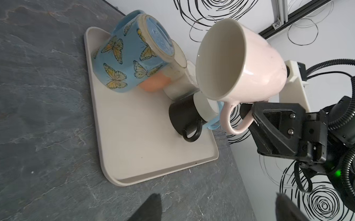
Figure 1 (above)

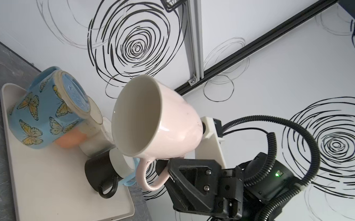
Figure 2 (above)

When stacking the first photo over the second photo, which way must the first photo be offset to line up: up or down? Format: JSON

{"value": "down"}

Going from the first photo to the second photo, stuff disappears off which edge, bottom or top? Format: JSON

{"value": "bottom"}

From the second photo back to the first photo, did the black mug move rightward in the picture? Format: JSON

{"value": "yes"}

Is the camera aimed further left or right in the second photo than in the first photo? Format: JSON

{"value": "right"}

